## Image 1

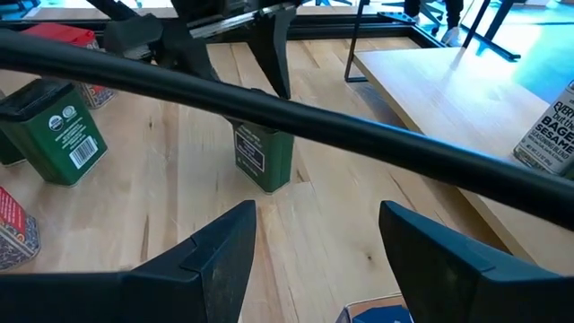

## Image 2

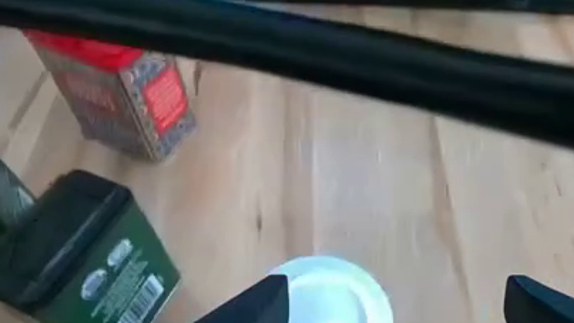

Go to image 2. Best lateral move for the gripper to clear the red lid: right.
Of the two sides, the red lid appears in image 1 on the left.
